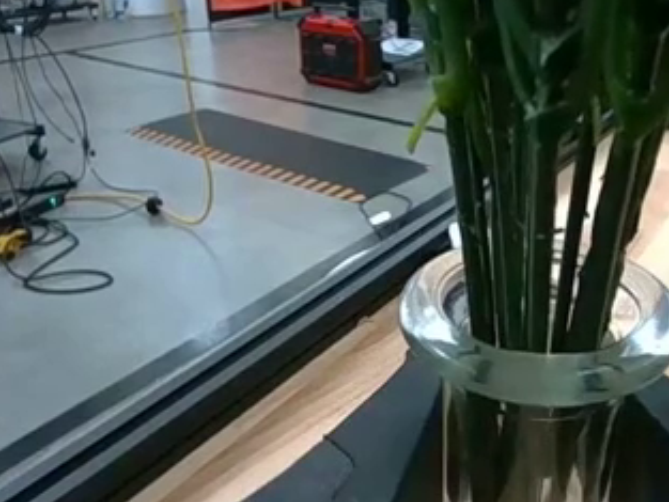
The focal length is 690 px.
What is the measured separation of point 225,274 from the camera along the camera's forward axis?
217.1 cm

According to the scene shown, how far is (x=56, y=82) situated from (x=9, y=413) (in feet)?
9.425

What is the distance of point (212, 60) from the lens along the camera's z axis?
15.095ft

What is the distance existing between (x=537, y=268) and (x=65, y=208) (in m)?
2.767

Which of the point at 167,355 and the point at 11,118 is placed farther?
the point at 11,118

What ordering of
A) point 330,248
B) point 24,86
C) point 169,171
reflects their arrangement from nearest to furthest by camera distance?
point 330,248 → point 169,171 → point 24,86

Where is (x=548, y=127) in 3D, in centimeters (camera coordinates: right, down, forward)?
(2.2, -1.3, 6.8)

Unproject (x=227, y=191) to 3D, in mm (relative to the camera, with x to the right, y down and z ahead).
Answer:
(-390, -227, 2753)

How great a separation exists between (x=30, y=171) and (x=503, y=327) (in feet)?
10.332

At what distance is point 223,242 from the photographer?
2364 millimetres

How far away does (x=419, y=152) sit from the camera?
119.71 inches

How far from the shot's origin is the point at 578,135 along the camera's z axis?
0.226ft

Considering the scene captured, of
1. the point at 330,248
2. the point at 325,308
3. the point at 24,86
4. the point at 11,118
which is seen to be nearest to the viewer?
the point at 325,308

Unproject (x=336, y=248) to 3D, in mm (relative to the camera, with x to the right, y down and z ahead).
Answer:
(16, -7, 2274)

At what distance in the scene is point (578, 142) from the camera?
0.070 m

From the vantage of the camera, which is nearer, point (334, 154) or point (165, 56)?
point (334, 154)

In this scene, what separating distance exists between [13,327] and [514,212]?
208.6 cm

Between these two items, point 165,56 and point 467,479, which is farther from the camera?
point 165,56

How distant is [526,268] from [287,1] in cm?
607.0

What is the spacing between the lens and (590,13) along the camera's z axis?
0.061 m

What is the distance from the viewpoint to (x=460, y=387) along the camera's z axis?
0.275 ft

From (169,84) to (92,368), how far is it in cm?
268.4

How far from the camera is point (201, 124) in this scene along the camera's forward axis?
3.470 m
